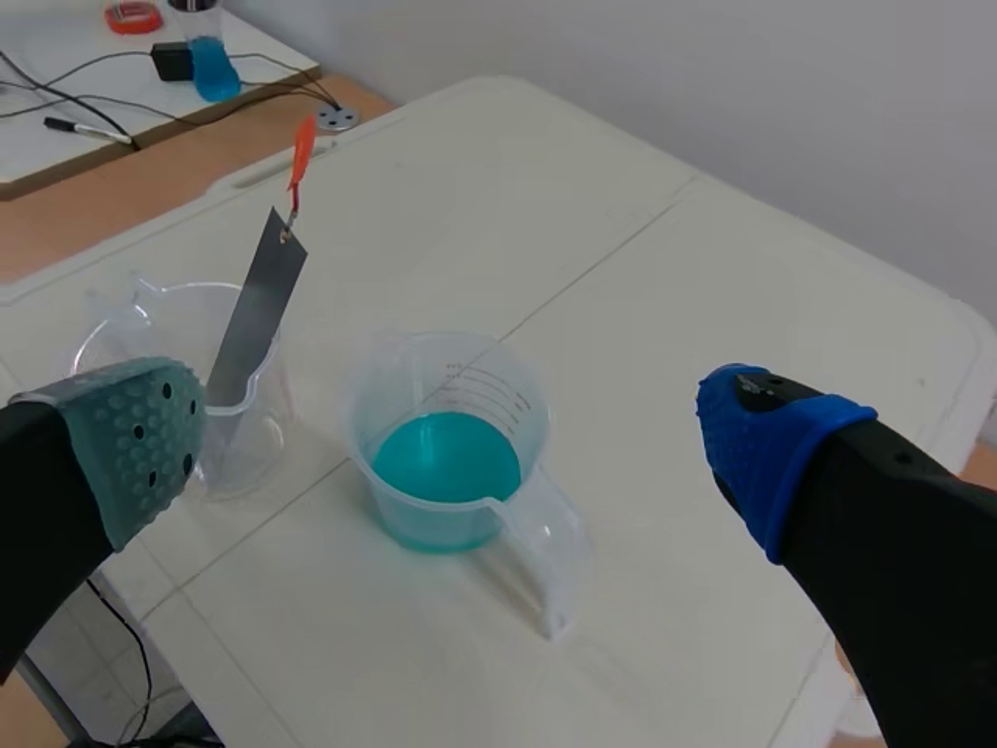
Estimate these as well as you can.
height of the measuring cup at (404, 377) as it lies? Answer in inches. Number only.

3.2

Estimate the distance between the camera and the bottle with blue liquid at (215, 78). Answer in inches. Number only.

36.9

